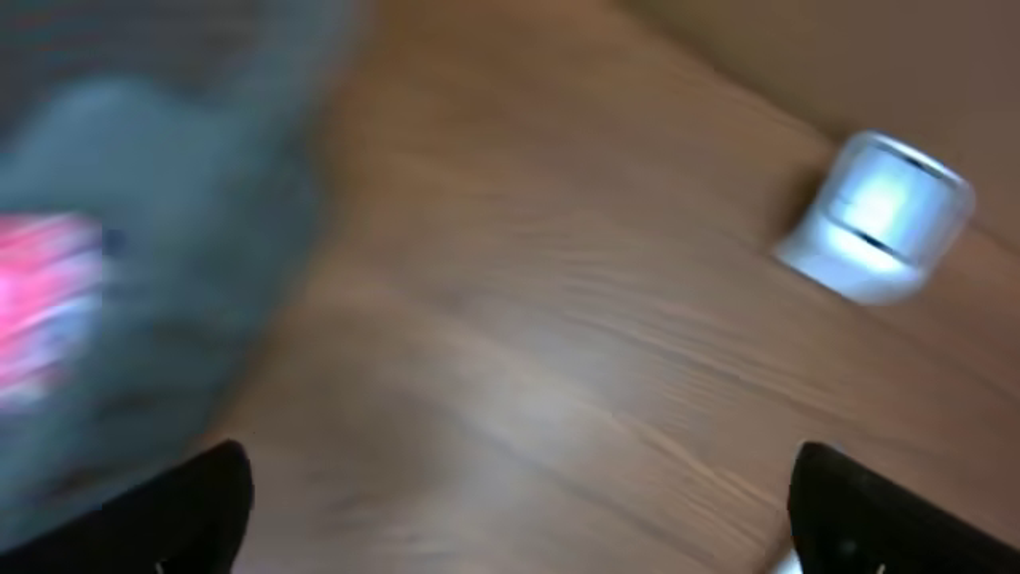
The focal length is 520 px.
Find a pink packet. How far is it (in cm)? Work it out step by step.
Position in the image: (39, 303)
Edge pixels: (51, 214), (51, 381)
Size in pixels = 381 − 214 = 167 px
True size ≈ 10.9 cm
Distance = focal length × true size ÷ size in pixels = 520 × 10.9 ÷ 167 = 33.9 cm
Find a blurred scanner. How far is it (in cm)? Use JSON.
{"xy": [877, 216], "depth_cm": 46.6}
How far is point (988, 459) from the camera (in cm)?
51.5
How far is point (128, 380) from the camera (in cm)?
37.4
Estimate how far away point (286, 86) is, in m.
0.46
